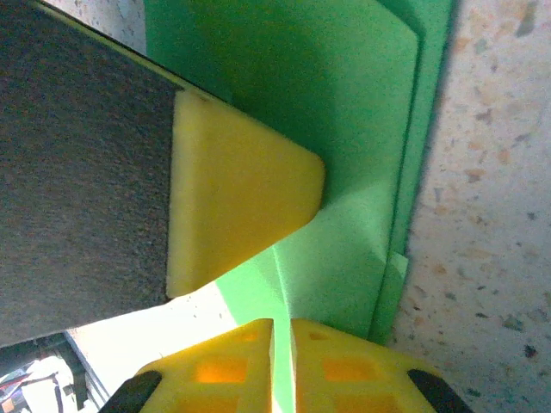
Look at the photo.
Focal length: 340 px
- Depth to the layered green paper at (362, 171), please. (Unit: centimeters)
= 7.4
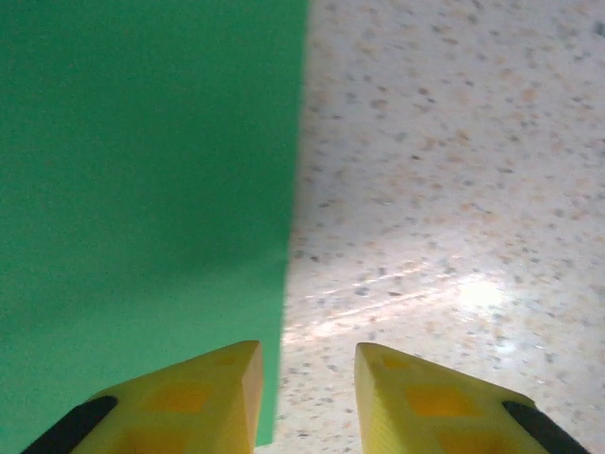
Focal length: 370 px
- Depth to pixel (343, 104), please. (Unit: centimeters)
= 11.5
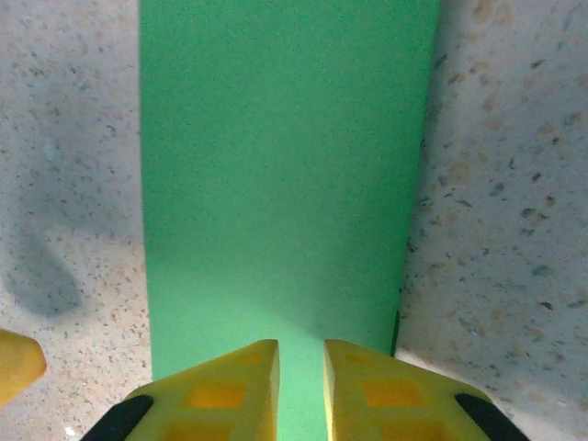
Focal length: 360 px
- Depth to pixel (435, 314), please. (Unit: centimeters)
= 9.3
